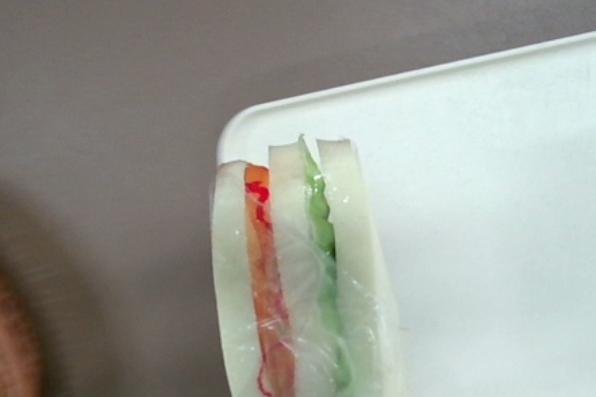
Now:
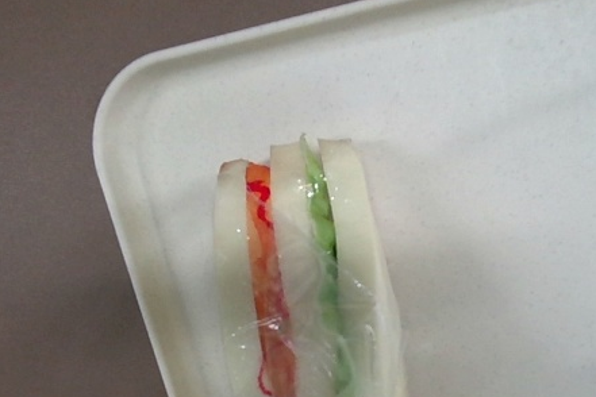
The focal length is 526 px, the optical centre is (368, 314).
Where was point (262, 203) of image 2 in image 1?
moved
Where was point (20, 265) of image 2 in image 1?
[171, 221]
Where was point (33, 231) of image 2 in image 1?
[180, 201]
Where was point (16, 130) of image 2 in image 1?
[174, 142]
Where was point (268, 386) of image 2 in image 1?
moved
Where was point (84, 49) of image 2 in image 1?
[216, 97]
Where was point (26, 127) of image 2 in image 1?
[179, 141]
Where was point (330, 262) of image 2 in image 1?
moved
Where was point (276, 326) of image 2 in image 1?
moved
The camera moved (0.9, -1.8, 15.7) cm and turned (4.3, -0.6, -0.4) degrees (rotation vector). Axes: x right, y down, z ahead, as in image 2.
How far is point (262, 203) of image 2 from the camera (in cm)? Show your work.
Same point in image 1: it moved, so can't triangulate
Estimated depth: about 14.0 cm
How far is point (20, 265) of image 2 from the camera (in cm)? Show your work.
Same point in image 1: (171, 221)
Lens distortion: small
With the camera's turn undone = (171, 221) rotated by (-4.3, 0.6, 0.4) degrees = (180, 260)
Disparity in x = 180 - 20 = 160 px
Pixels from centre = 180 - 368 = -188 px
Depth = (focal length * move right - pixels from centre * move ahead) / disparity = (526 * 0.9 - (-188) * 15.7) / 160 = (473.4 - (-2951.6)) / 160 = 3425 / 160 = 21.4 cm
